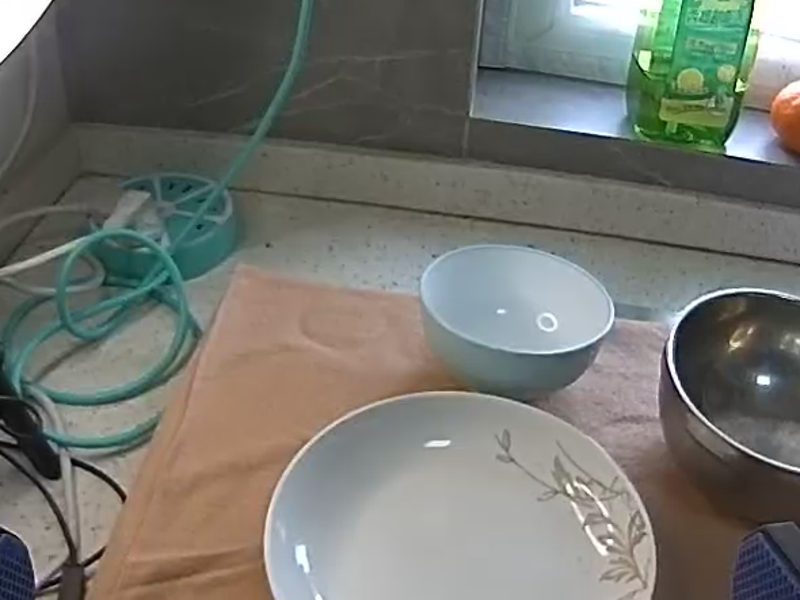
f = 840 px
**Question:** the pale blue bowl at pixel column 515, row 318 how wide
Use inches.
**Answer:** 4 inches.

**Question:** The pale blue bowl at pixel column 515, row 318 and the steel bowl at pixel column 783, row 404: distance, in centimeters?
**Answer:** 17 centimeters.

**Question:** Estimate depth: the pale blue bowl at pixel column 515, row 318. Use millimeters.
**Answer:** 498 millimeters.

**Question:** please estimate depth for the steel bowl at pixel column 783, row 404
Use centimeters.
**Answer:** 44 centimeters.

